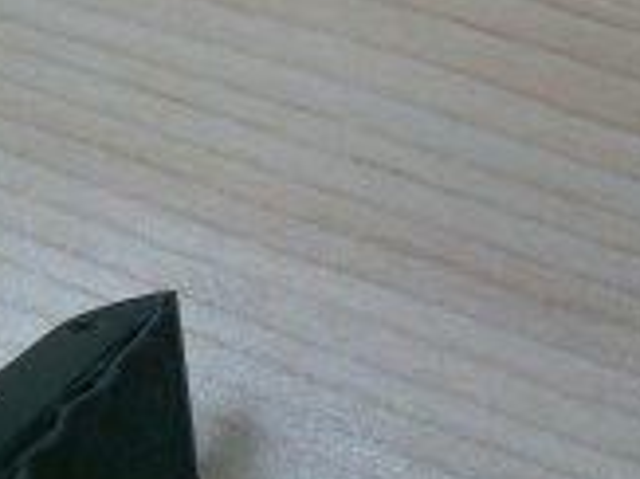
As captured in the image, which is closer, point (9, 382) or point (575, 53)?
point (9, 382)

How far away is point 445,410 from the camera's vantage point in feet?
0.328

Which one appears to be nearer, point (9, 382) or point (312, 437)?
point (9, 382)

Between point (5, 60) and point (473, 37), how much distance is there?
2.78 inches

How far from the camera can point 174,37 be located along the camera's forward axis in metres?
0.138

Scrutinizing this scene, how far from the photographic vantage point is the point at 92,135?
131mm

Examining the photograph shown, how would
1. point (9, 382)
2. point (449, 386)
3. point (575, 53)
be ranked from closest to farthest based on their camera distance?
point (9, 382), point (449, 386), point (575, 53)

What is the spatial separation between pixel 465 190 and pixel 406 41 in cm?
2.9

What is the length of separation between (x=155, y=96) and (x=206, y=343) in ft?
0.137

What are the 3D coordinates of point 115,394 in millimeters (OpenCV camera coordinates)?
(-17, 13, 76)

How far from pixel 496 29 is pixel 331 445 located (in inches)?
2.68

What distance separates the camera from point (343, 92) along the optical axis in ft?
0.418

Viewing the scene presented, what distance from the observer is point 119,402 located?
77 mm

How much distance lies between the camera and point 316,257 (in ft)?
0.374

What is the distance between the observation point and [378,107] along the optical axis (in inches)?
4.91

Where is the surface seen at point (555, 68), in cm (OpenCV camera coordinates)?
(3.5, -2.5, 12.3)

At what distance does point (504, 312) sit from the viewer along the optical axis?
10.5 cm

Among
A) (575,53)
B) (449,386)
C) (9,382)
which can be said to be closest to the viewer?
(9,382)

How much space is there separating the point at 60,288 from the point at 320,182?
3.6 cm

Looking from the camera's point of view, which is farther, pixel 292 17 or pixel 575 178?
pixel 292 17

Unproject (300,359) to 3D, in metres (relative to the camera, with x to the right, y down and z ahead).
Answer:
(-0.002, 0.015, 0.107)

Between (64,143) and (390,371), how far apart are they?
59mm

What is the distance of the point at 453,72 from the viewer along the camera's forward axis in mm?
126
